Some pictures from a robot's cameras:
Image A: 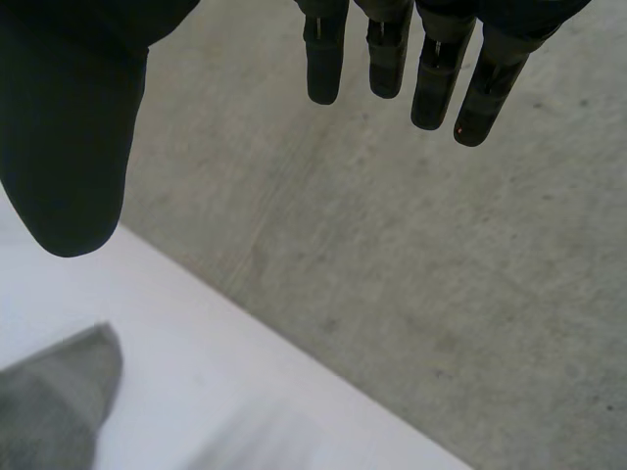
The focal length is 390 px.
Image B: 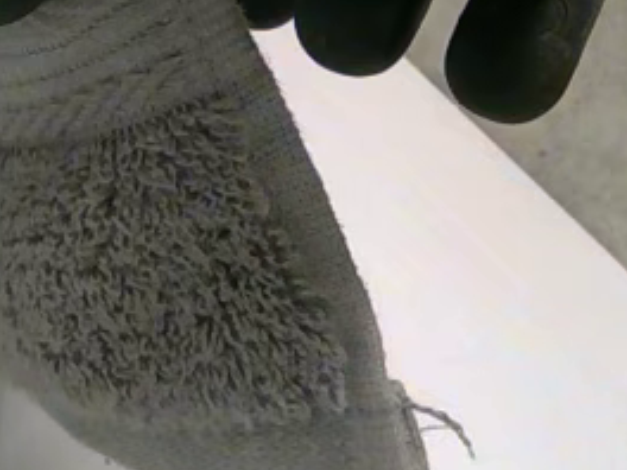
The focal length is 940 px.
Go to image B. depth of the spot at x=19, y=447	25.4cm
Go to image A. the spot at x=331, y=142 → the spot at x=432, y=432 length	53.7cm
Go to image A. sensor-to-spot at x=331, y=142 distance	69.7cm
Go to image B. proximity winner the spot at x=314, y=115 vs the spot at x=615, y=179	the spot at x=314, y=115
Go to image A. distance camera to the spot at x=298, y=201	71.6cm
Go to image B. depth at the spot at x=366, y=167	52.5cm
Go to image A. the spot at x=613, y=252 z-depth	58.5cm
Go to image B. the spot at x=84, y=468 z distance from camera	26.6cm
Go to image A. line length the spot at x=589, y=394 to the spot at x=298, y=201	56.5cm
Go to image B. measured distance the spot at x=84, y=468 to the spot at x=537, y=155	49.7cm
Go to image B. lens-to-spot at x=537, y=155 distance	69.2cm
